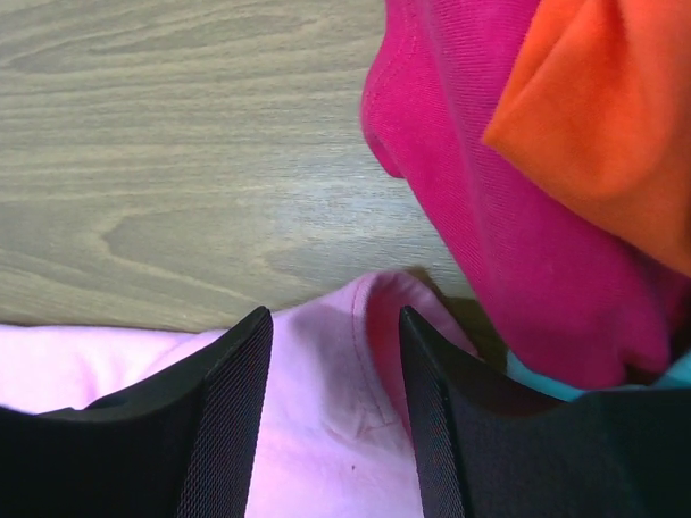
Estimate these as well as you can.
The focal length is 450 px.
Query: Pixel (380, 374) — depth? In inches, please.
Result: 5.8
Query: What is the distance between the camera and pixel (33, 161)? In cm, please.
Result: 26.4
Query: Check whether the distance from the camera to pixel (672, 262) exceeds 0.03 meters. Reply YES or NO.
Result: YES.
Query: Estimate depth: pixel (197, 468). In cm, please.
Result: 7.8
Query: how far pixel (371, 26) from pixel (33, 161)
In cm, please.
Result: 22.1
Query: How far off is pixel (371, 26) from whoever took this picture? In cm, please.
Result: 16.3
